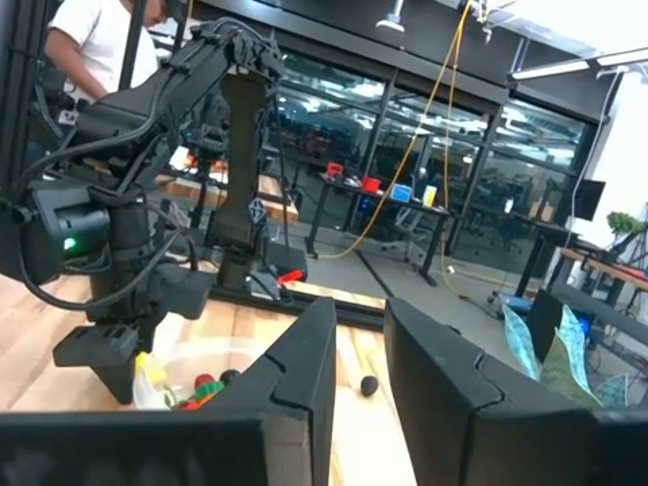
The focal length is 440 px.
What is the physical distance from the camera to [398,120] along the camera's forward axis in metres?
4.591

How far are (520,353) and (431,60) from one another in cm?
466.0

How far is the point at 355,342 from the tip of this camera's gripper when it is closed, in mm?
640

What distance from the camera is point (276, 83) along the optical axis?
23.49 inches

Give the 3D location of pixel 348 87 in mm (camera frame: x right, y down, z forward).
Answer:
(258, -1605, 4516)

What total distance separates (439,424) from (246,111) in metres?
0.599

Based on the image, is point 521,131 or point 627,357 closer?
point 627,357

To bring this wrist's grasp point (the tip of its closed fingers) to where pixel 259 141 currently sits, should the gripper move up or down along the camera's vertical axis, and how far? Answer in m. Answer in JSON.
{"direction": "up", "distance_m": 0.166}

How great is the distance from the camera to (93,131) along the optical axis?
1.195 ft

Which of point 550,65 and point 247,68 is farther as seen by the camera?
point 550,65

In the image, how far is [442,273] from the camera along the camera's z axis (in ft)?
15.848

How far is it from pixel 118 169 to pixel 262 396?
35.0 cm

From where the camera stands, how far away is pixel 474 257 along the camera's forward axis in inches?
193.56

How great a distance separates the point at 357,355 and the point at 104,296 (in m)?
0.408

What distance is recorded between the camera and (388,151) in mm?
4642

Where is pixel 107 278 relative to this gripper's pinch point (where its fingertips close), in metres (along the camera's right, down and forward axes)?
(-0.197, 0.013, 0.268)

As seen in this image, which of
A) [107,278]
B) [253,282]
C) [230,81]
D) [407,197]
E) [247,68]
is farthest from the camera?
[407,197]

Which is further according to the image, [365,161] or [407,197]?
[365,161]

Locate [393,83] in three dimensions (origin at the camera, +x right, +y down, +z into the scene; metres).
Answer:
(0.719, -1.652, 4.521)

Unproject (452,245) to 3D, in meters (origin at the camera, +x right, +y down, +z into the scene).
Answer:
(1.437, 0.022, 4.888)

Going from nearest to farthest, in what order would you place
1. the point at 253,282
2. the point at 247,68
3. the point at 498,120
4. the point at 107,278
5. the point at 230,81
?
the point at 107,278, the point at 247,68, the point at 230,81, the point at 253,282, the point at 498,120

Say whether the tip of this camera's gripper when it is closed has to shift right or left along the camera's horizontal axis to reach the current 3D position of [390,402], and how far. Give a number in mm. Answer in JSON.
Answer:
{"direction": "right", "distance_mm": 76}

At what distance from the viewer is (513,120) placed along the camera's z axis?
182.27 inches

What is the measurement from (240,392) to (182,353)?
0.453m

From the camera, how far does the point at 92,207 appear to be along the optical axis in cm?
35.3

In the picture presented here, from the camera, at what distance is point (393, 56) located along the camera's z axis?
443.7cm

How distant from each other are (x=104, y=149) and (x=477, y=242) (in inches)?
193.24
